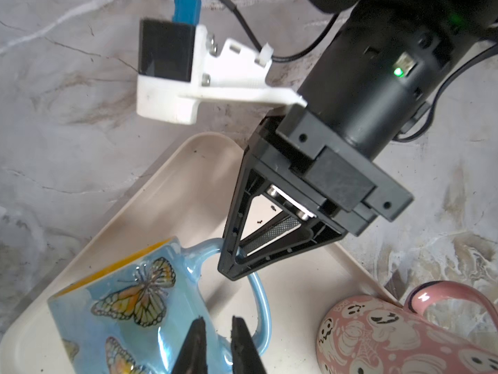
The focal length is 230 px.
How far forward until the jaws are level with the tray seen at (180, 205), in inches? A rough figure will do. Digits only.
5
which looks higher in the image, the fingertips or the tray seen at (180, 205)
The tray seen at (180, 205).
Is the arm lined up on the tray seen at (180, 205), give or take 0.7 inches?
No.
